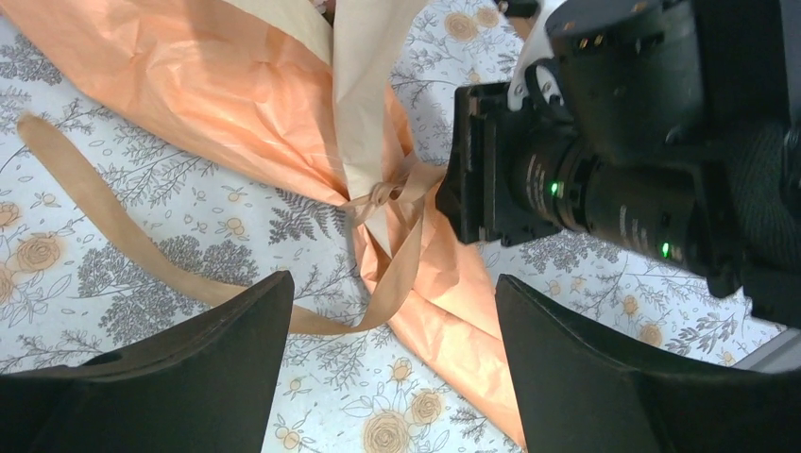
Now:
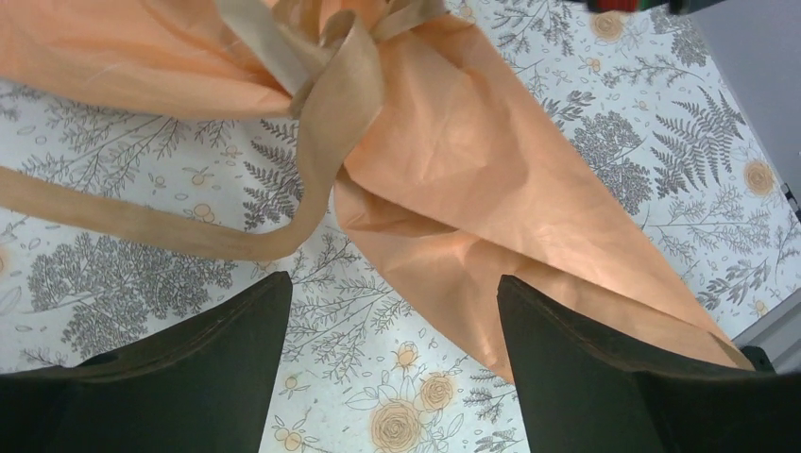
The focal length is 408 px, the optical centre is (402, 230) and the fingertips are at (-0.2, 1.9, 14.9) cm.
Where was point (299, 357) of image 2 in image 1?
[305, 362]
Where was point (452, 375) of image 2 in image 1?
[442, 392]
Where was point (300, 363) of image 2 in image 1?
[305, 368]
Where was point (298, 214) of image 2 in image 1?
[318, 235]
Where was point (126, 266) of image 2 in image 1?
[162, 266]
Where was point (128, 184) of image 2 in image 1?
[174, 195]
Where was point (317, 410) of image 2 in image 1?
[316, 412]
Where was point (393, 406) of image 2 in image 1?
[385, 416]
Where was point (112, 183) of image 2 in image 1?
[161, 193]
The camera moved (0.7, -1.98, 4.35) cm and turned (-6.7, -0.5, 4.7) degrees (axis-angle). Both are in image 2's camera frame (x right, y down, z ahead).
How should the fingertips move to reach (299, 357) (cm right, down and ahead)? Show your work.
Same point in image 1: (305, 362)
Lens distortion: small
Without the rotation = (305, 362) rotated by (6.7, 0.5, -4.7) degrees = (321, 318)
Shift in y = 318 - 357 = -39 px
Pixels from centre = 318 - 230 = 88 px
Depth = (focal length * move down - pixels from centre * move ahead) / shift = (408 * (-1.98) - 88 * 4.35) / (-39) = (-807.84 - 382.8) / (-39) = -1190.64 / (-39) = 30.5 cm
Right of the camera = (x - centre x) * depth / focal length = (299 - 402) * 30.5 / 408 = -7.7 cm
Down from the camera = (y - centre y) * depth / focal length = (357 - 230) * 30.5 / 408 = 9.5 cm
From the fingertips = (right, down, depth) - fingertips = (-7.7, 9.5, 30.5) - (-0.2, 1.9, 14.9) = (-7.5, 7.6, 15.6) cm
Is that point where the fingertips would close? no
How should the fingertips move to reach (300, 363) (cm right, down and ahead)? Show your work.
Same point in image 1: (305, 368)
Lens distortion: small
Without the rotation = (305, 368) rotated by (6.7, 0.5, -4.7) degrees = (321, 323)
Shift in y = 323 - 363 = -40 px
Pixels from centre = 323 - 230 = 93 px
Depth = (focal length * move down - pixels from centre * move ahead) / shift = (408 * (-1.98) - 93 * 4.35) / (-40) = (-807.84 - 404.55) / (-40) = -1212.39 / (-40) = 30.3 cm
Right of the camera = (x - centre x) * depth / focal length = (300 - 402) * 30.3 / 408 = -7.6 cm
Down from the camera = (y - centre y) * depth / focal length = (363 - 230) * 30.3 / 408 = 9.9 cm
From the fingertips = (right, down, depth) - fingertips = (-7.6, 9.9, 30.3) - (-0.2, 1.9, 14.9) = (-7.4, 8.0, 15.4) cm
Is that point where the fingertips would close? no
